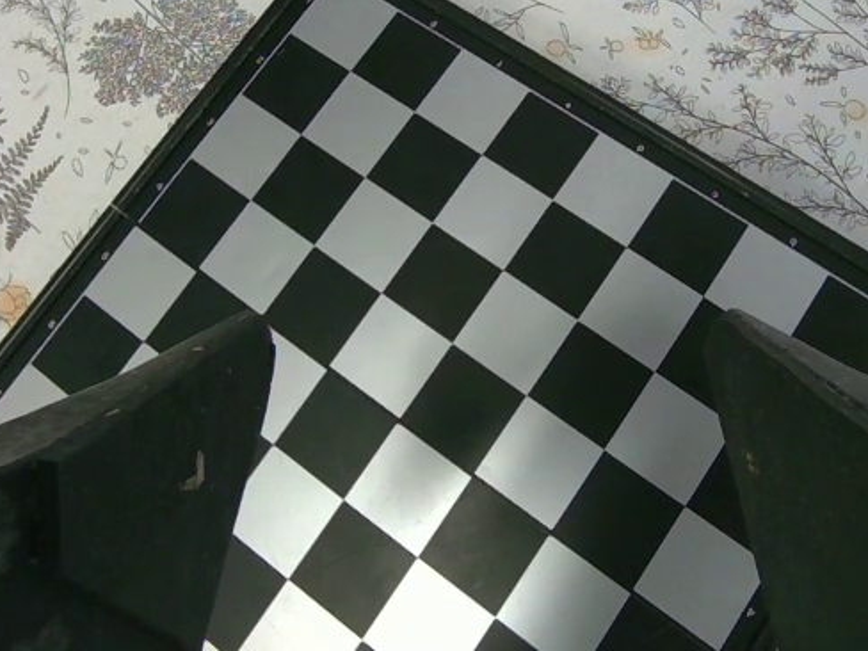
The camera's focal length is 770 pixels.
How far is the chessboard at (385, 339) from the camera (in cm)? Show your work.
Actual size ≈ 29.9 cm
Opposite edges: (140, 171), (754, 593)
Apparent size = sqrt((754 - 140)^2 + (593 - 171)^2) = 745 px
Depth = focal length * actual size / apparent size = 770 * 29.9 / 745 = 30.9 cm
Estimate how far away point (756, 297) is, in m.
0.30
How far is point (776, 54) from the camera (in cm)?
34.6
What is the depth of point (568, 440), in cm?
29.3
